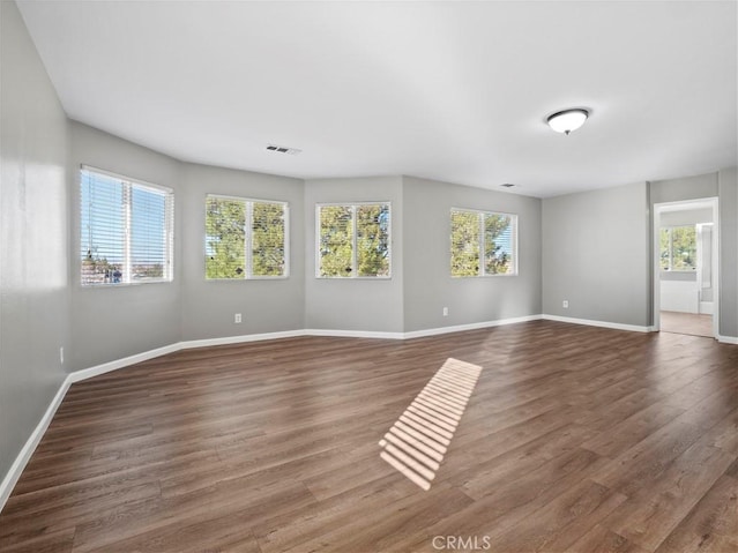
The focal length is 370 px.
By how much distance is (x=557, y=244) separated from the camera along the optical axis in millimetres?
7483

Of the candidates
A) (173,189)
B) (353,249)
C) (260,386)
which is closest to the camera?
(260,386)

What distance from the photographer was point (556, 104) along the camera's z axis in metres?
3.25

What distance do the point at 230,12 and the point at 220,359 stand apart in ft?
12.0

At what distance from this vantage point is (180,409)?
2.95 meters

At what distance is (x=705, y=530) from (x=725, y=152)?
5019 mm

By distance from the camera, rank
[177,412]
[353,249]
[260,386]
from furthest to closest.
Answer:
[353,249] > [260,386] > [177,412]

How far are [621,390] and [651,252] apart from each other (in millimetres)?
4154

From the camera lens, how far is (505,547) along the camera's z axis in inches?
58.4

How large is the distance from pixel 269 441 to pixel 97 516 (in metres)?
0.94

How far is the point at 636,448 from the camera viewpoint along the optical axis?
2.27 meters

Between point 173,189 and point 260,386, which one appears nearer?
point 260,386

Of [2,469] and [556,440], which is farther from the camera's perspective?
[556,440]

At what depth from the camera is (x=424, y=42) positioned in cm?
238

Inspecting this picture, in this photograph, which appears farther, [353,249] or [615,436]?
[353,249]

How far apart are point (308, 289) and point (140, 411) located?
3340mm

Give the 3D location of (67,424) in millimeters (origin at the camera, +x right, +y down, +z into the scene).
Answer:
(-2193, 1075, 2656)

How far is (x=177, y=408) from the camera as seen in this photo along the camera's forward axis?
2.97 m

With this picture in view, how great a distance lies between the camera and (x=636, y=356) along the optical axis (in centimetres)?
458

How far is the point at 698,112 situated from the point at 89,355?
21.0 ft

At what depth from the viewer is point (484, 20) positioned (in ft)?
7.10

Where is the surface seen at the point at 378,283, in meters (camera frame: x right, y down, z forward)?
(0.15, 0.11, 5.86)

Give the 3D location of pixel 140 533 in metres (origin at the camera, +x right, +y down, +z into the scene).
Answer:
(-0.98, 1.10, 1.56)
